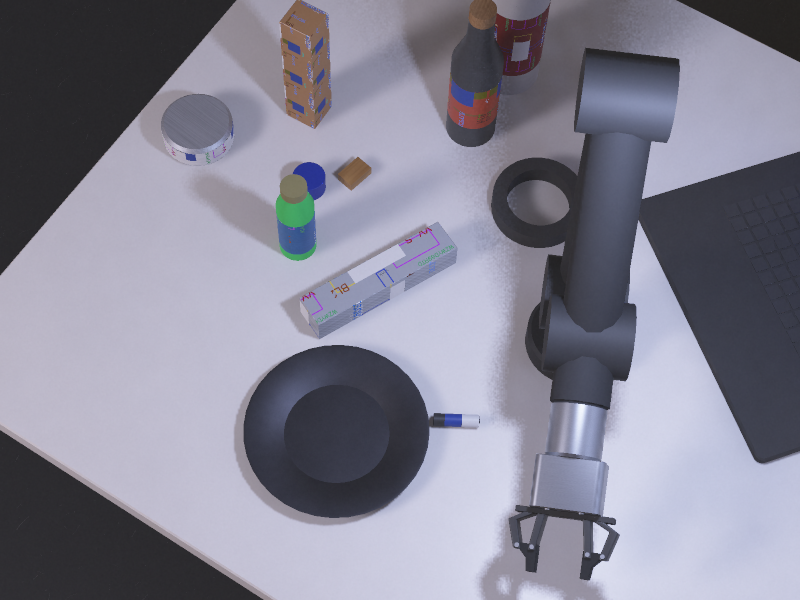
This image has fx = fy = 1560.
the plate seen at [336, 431] z-depth - 1.71 m
which nearer the surface at [641, 183] or the block seen at [354, 173] - The surface at [641, 183]
camera depth of the surface at [309, 498] - 1.66 m
the bottle seen at [475, 79] z distance from camera - 1.76 m
direct distance the bottle seen at [475, 79]–the surface at [258, 415] - 0.45 m
the cylinder seen at [312, 178] range from camera - 1.83 m
